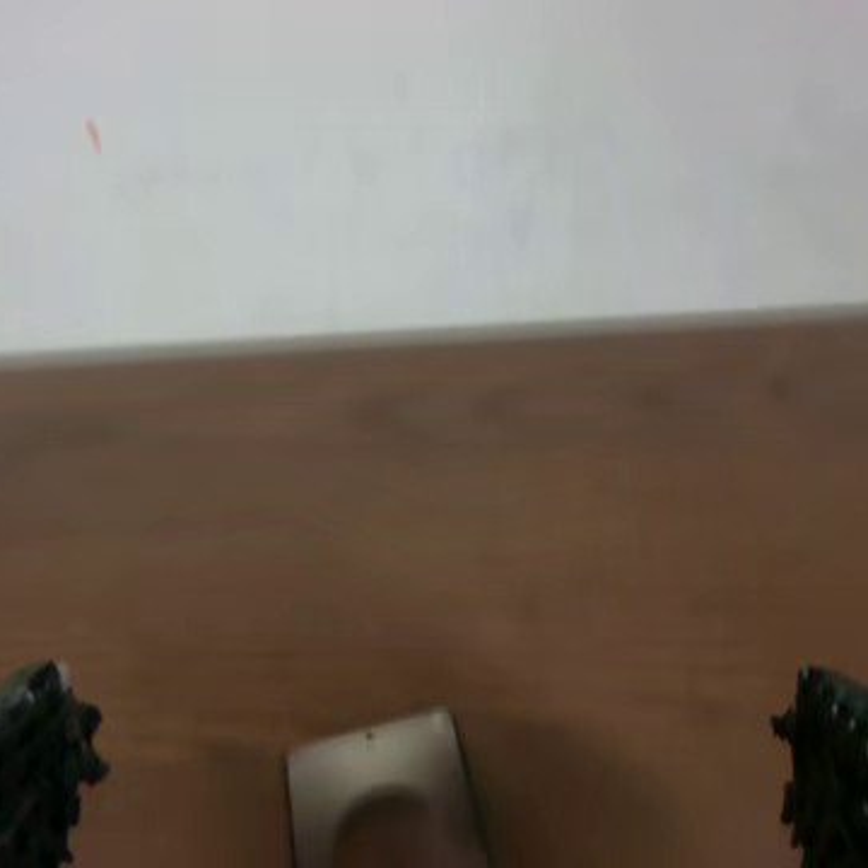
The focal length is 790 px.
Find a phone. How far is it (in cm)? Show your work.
Pixel: (377, 796)
Edges: (290, 801), (471, 787)
Apparent size = √((471 − 290)² + (801 − 787)²) = 182 px
Actual size ≈ 7.6 cm
Depth = focal length × actual size / apparent size = 790 × 7.6 / 182 = 33.0 cm
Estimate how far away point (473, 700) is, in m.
0.361
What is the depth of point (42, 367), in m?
0.589
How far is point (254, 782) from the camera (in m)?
0.334
